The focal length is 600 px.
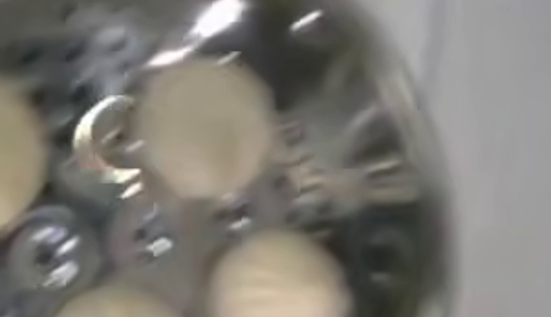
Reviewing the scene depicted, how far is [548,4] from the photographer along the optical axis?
0.65 metres

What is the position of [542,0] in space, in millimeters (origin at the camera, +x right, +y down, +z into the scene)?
(256, -151, 643)

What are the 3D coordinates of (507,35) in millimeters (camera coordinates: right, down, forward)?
(221, -117, 632)

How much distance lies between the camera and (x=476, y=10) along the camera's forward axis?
0.64 m

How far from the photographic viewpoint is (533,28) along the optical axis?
633 mm

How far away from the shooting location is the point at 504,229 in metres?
0.58

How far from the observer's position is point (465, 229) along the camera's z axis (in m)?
0.56

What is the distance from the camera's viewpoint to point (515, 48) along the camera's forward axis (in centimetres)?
62.4

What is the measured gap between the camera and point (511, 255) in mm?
582

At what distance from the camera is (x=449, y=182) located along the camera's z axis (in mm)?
582

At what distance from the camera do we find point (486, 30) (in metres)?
0.64
